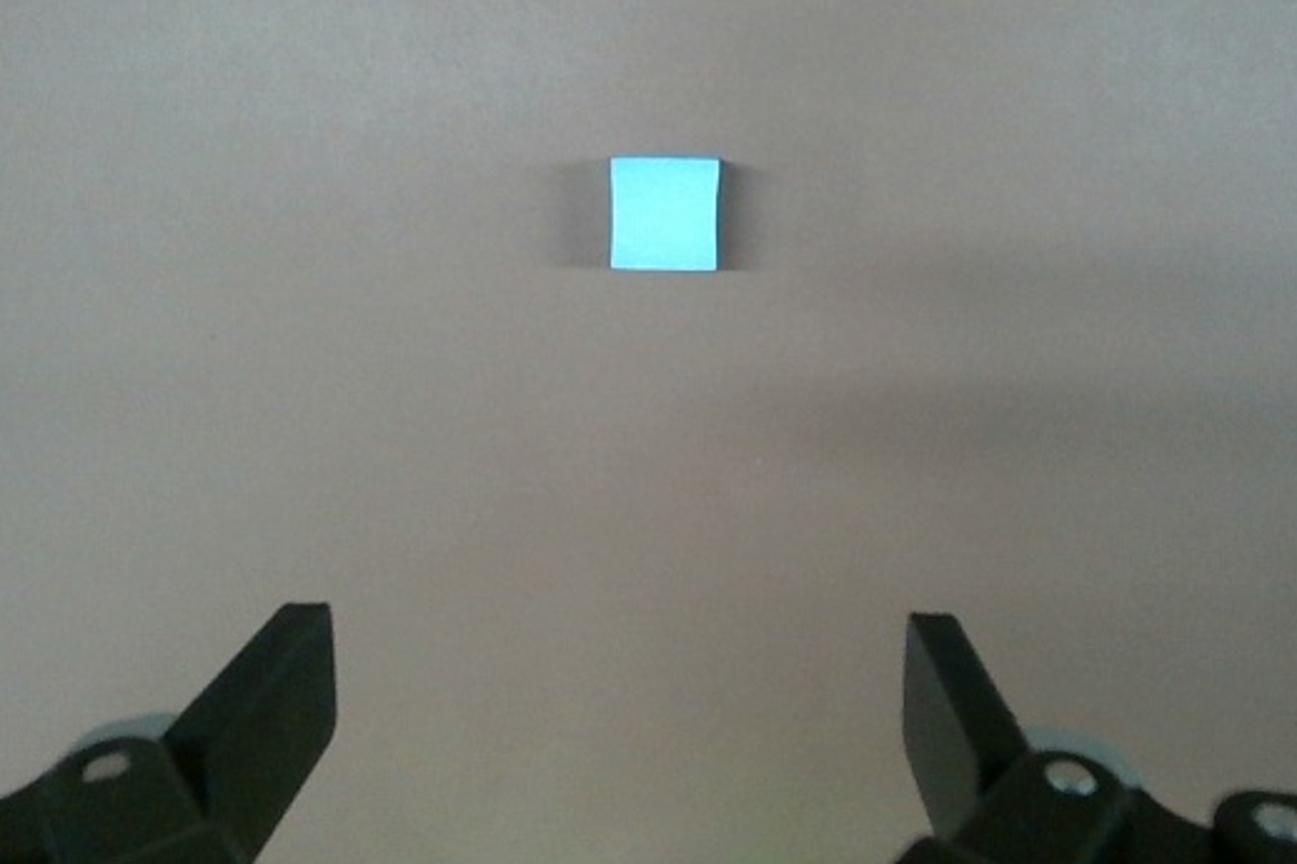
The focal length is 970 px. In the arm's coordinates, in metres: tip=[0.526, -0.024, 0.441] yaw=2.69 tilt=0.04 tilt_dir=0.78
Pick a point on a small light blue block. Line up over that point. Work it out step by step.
Small light blue block: pixel (664, 196)
Spot straight below the gripper: (675, 311)
Gap right in the image: about -0.004 m
Gap up in the image: about 0.072 m
Image right, in the arm's axes = (cos(yaw), sin(yaw)) = (cos(2.69), sin(2.69)) = (-0.900, 0.436)
Image up, in the arm's axes = (-sin(yaw), cos(yaw)) = (-0.436, -0.900)
Move = gap right * image right + gap up * image up = -0.004 * (-0.900, 0.436) + 0.072 * (-0.436, -0.900) = (-0.028, -0.067) m
Target = tip + move = (0.526, -0.024) + (-0.028, -0.067) = (0.498, -0.091) m
Length of the move = sqrt((-0.028)^2 + (-0.067)^2) = 0.073 m
Lined up before moving (within 0.02 m)? 0.073 >= 0.02, so no
